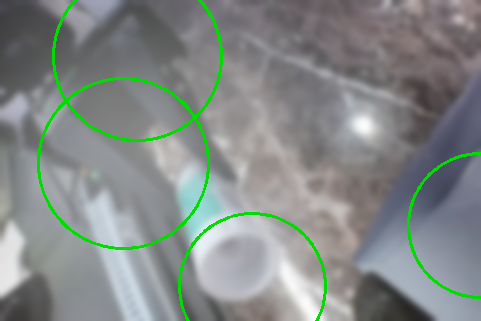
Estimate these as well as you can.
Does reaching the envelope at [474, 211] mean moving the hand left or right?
Going by the photo, right.
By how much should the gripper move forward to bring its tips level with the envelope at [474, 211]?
Around 9 cm to go.
